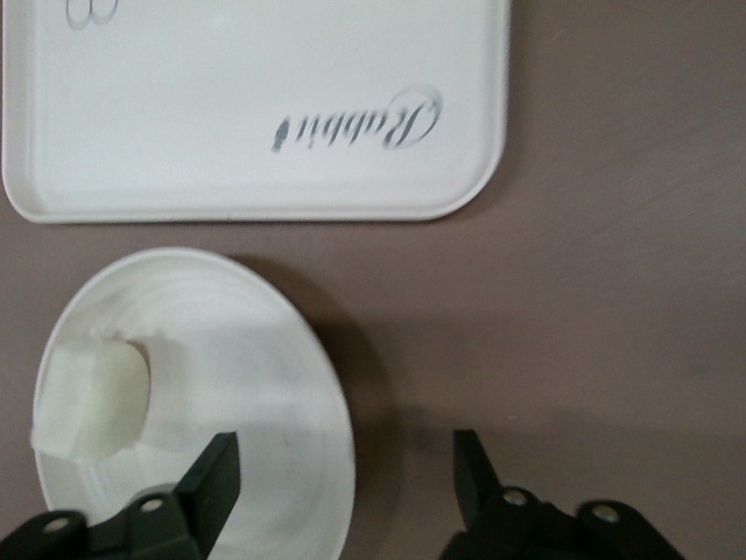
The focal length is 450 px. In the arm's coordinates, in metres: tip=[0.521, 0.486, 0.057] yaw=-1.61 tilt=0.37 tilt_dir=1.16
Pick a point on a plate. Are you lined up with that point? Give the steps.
Plate: at (210, 338)
Where the gripper would land: (390, 408)
Offset right in the picture: about -0.100 m
Offset up in the picture: about 0.031 m
Picture right, in the arm's axes = (cos(yaw), sin(yaw)) = (cos(-1.61), sin(-1.61)) = (-0.039, -0.999)
Picture up, in the arm's axes = (-sin(yaw), cos(yaw)) = (0.999, -0.039)
Move = offset right * picture right + offset up * picture up = -0.100 * (-0.039, -0.999) + 0.031 * (0.999, -0.039) = (0.035, 0.099) m
Goal = tip + move = (0.521, 0.486) + (0.035, 0.099) = (0.556, 0.585) m
Length of the move = sqrt(0.035^2 + 0.099^2) = 0.105 m
Lined up (within 0.02 m)? 0.105 >= 0.02, so no
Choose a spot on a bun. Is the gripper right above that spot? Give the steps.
Bun: at (93, 398)
Where the gripper would land: (390, 408)
Offset right in the picture: about -0.150 m
Offset up in the picture: about 0.003 m
Picture right, in the arm's axes = (cos(yaw), sin(yaw)) = (cos(-1.61), sin(-1.61)) = (-0.039, -0.999)
Picture up, in the arm's axes = (-sin(yaw), cos(yaw)) = (0.999, -0.039)
Move = offset right * picture right + offset up * picture up = -0.150 * (-0.039, -0.999) + 0.003 * (0.999, -0.039) = (0.009, 0.150) m
Goal = tip + move = (0.521, 0.486) + (0.009, 0.150) = (0.530, 0.636) m
Length of the move = sqrt(0.009^2 + 0.150^2) = 0.150 m
Lined up (within 0.02 m)? 0.150 >= 0.02, so no
